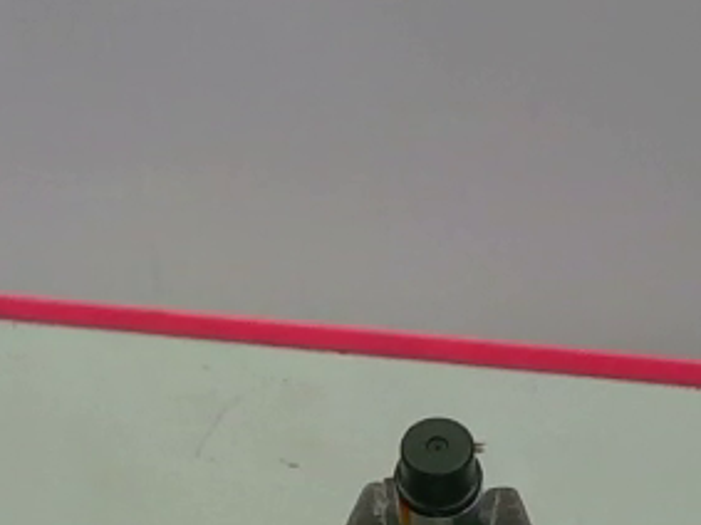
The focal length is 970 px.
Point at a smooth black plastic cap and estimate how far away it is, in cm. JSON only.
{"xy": [434, 476], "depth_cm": 11.5}
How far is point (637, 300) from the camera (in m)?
0.628
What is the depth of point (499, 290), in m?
0.630
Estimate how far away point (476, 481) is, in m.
0.119
